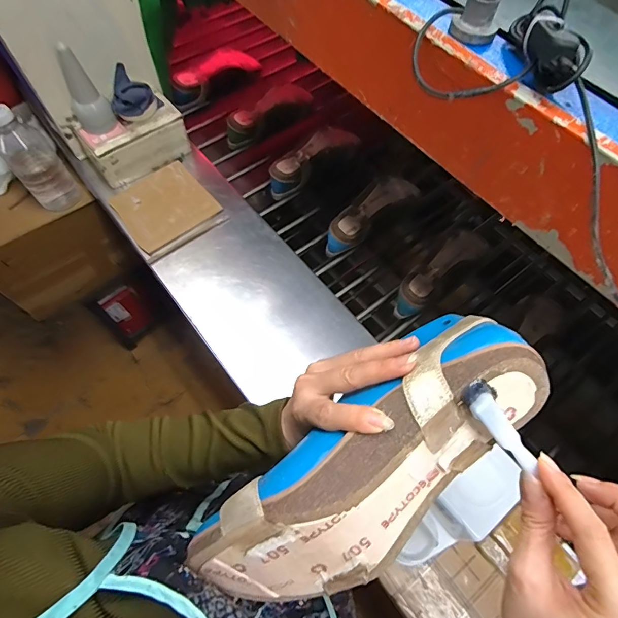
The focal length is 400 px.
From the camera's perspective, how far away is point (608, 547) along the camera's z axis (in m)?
0.212

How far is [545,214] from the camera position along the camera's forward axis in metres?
0.335

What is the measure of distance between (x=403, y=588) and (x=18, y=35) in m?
1.060

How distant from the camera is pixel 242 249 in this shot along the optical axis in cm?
80.0

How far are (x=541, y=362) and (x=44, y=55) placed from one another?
3.103 ft

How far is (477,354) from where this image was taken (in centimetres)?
24.7

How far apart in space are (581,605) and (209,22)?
148.4 cm

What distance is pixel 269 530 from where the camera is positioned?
0.232 m

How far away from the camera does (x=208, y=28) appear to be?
3.939 feet

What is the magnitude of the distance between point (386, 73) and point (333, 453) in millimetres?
353

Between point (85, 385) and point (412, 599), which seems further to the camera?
point (85, 385)

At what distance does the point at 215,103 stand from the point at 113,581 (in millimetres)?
1145

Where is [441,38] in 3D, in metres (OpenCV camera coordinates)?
(0.106, -0.217, 0.324)

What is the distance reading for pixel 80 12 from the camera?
0.718 meters

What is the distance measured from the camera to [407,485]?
0.248m

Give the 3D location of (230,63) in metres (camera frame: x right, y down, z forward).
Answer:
(-0.211, -0.656, 1.080)

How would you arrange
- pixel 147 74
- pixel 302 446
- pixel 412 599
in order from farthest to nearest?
pixel 147 74, pixel 412 599, pixel 302 446

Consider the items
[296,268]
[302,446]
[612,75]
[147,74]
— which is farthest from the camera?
[147,74]

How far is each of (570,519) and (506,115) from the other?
0.279 metres

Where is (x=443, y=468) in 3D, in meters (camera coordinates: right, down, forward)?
(0.084, 0.099, 0.252)

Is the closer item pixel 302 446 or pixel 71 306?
pixel 302 446

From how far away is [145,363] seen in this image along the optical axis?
5.221ft

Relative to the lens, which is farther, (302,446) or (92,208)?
(92,208)
